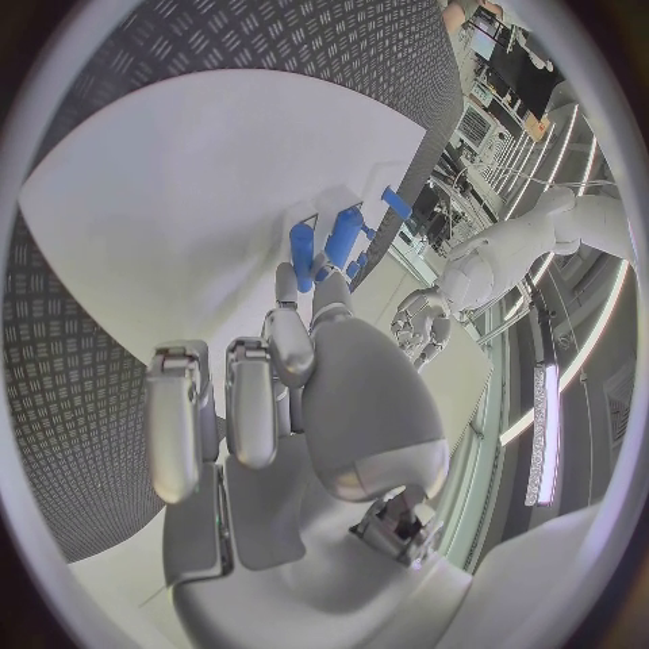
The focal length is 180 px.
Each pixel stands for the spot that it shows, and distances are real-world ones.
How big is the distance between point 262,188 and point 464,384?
1.412 metres

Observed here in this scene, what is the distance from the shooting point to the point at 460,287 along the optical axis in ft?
0.938

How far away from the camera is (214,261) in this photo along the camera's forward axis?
0.283ft

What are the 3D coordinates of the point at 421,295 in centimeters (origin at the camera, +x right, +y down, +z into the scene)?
(21.4, -4.6, 33.7)

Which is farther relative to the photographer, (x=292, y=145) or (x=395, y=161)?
(x=395, y=161)

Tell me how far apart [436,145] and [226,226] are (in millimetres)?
503

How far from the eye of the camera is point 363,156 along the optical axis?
130 millimetres

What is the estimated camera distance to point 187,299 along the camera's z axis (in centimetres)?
8.4

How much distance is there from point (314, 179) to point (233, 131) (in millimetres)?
66

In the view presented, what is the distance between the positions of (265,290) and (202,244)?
77mm

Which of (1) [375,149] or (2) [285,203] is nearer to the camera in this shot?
(2) [285,203]

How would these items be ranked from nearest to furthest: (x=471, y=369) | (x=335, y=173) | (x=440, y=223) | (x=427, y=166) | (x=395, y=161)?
(x=335, y=173), (x=395, y=161), (x=427, y=166), (x=471, y=369), (x=440, y=223)

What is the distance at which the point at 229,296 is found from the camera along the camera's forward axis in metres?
0.115

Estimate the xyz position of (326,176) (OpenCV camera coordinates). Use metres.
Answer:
(0.006, -0.085, 0.114)

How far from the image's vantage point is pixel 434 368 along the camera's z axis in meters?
1.028

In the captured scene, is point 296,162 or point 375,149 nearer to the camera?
point 296,162

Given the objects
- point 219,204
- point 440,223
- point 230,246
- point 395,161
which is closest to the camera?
point 219,204

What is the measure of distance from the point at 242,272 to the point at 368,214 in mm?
192

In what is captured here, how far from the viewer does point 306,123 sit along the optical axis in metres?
0.072

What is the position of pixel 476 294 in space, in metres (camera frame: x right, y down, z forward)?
(0.307, -0.045, 0.268)

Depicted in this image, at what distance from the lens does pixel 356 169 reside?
13.6cm

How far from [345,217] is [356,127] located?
0.057 meters

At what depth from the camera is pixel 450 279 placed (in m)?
0.299
